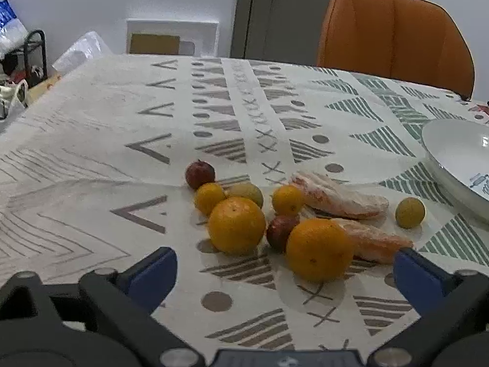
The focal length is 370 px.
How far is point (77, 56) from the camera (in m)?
1.404
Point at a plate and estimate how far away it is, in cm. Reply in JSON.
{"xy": [484, 168], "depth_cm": 40.8}
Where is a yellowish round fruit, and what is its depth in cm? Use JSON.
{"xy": [237, 221], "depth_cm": 23.1}
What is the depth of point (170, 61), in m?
0.547
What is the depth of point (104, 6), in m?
1.507
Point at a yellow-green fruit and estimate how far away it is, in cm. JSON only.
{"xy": [411, 210], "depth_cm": 29.2}
